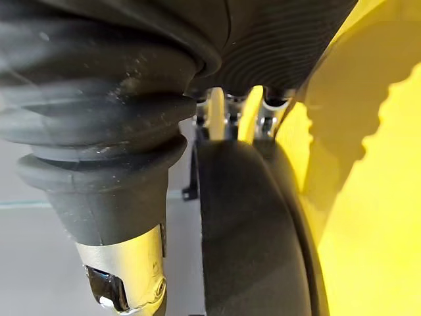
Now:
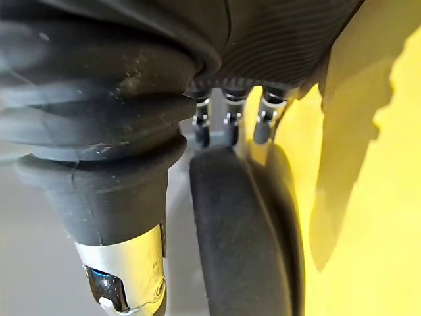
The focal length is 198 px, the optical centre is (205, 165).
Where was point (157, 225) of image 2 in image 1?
on the gripper
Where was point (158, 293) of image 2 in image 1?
on the gripper
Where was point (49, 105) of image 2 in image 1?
on the gripper
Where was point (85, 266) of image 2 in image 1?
on the gripper
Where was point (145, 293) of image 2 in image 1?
on the gripper
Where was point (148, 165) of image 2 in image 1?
on the gripper
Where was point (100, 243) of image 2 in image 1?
on the gripper
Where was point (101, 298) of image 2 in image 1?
on the gripper
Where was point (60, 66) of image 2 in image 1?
on the gripper
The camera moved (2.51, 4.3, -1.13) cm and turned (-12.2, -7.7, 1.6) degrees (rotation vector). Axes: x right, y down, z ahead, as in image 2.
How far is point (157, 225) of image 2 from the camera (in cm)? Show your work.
Same point in image 1: it moves with the camera, so can't triangulate
Depth ≈ 7.0 cm
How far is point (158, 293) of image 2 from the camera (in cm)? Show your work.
Same point in image 1: it moves with the camera, so can't triangulate
Depth ≈ 8.1 cm
